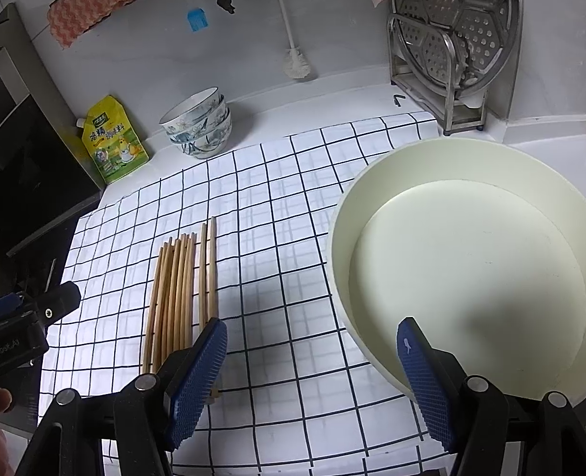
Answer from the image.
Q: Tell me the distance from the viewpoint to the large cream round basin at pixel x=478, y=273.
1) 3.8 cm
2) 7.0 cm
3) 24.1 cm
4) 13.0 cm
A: 3) 24.1 cm
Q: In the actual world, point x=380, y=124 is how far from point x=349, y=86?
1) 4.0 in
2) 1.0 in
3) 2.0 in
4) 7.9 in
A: 4) 7.9 in
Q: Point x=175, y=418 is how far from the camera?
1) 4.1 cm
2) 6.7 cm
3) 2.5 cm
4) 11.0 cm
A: 2) 6.7 cm
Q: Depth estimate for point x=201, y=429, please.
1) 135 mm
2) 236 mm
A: 2) 236 mm
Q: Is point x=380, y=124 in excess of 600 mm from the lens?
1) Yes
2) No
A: 2) No
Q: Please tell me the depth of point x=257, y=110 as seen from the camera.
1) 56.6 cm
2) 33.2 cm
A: 1) 56.6 cm
